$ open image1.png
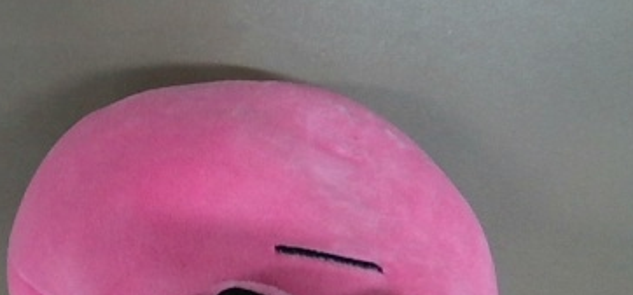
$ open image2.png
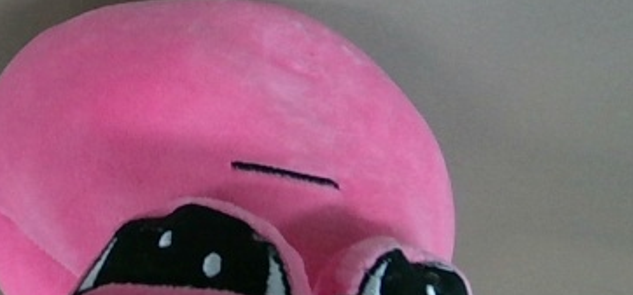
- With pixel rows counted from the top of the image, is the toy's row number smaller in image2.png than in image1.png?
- Yes
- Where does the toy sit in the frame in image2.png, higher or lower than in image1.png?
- Higher
